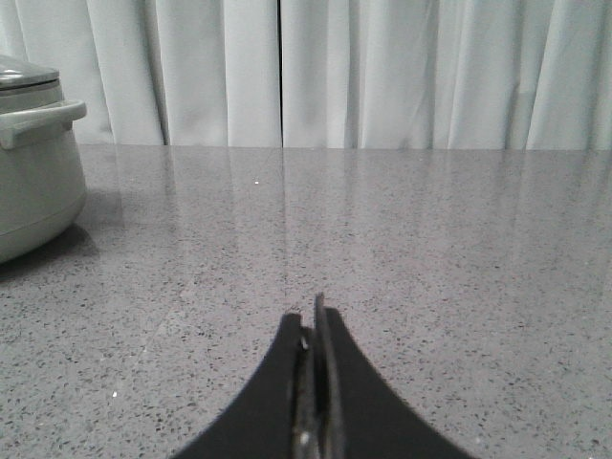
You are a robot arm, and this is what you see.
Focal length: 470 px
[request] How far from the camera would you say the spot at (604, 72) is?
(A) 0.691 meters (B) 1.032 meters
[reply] A
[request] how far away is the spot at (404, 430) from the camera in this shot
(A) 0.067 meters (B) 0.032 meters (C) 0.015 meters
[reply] A
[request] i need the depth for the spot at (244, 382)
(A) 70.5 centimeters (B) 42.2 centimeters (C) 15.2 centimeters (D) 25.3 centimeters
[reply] D
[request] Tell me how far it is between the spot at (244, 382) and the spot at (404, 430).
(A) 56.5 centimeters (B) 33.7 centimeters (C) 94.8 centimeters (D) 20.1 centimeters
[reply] D
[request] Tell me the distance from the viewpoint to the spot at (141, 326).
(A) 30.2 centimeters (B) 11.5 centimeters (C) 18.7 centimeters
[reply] A
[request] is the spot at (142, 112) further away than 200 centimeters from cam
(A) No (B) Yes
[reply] A
